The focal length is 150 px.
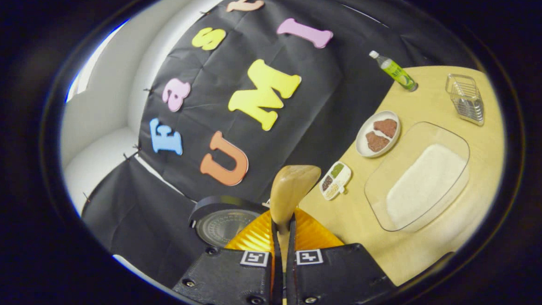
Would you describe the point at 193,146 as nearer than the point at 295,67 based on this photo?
No

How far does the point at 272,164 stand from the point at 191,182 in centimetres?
58.8

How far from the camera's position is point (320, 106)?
683 millimetres

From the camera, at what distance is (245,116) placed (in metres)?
0.777

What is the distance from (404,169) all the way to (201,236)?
0.555 meters

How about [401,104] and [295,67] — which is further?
[295,67]

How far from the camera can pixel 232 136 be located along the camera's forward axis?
0.818m

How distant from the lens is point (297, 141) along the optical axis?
0.758 metres

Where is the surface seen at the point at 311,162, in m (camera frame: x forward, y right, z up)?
(0.777, 0.213, -0.061)

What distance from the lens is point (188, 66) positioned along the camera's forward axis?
69.1cm

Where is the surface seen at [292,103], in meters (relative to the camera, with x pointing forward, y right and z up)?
(0.716, 0.107, 0.281)

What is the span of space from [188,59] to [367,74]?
1.076 metres

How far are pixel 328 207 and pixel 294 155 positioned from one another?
35.6cm

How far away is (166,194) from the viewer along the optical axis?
32.84 inches

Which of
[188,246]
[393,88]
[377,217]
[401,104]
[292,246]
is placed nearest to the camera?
[292,246]

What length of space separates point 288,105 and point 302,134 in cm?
17.8

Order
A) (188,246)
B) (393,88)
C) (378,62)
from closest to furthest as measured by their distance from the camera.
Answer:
(378,62)
(393,88)
(188,246)

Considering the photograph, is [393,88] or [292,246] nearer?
[292,246]

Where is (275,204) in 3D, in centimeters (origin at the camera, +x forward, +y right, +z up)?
(10.0, 0.3, -4.1)

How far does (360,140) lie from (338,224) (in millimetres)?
393

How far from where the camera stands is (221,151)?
0.852m

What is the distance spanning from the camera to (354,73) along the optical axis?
58.0 cm

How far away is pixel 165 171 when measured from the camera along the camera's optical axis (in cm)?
90.7
